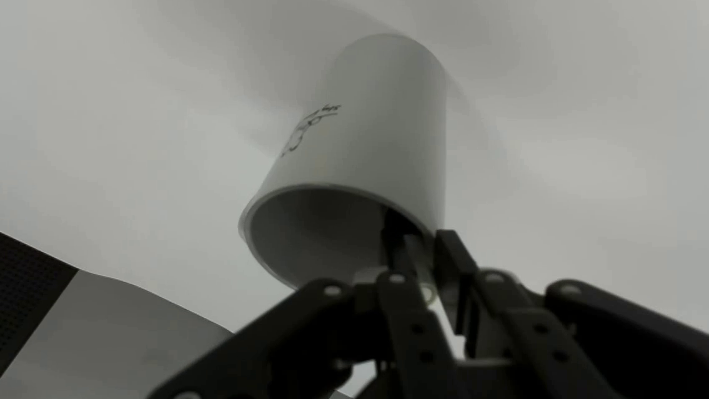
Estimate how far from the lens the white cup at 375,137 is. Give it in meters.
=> Roughly 0.17 meters.
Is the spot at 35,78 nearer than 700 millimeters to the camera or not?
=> yes
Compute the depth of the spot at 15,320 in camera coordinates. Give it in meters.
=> Estimated at 0.71 meters.
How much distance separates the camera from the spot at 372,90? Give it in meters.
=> About 0.19 meters from the camera.
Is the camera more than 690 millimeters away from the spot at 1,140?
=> no
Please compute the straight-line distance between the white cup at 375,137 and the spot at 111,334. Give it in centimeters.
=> Roughly 81 centimeters in a straight line.
